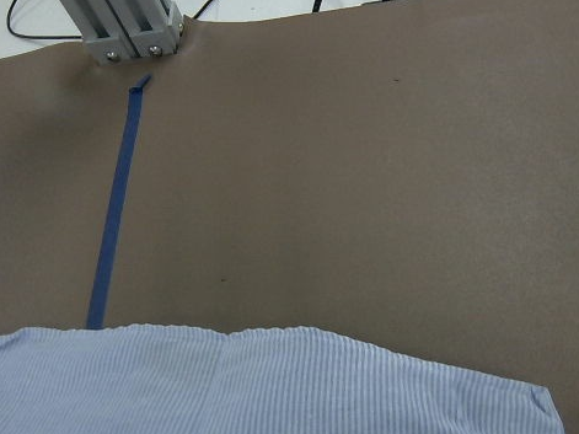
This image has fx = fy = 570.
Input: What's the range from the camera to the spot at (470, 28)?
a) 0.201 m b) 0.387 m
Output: b
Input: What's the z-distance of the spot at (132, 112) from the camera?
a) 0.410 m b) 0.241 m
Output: a
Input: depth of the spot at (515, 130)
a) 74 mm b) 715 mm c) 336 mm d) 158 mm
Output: c
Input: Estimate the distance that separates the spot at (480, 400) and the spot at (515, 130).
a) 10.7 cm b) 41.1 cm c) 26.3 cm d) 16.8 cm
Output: d
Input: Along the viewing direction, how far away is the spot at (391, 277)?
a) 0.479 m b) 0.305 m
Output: b
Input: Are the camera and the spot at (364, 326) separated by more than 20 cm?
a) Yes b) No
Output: a
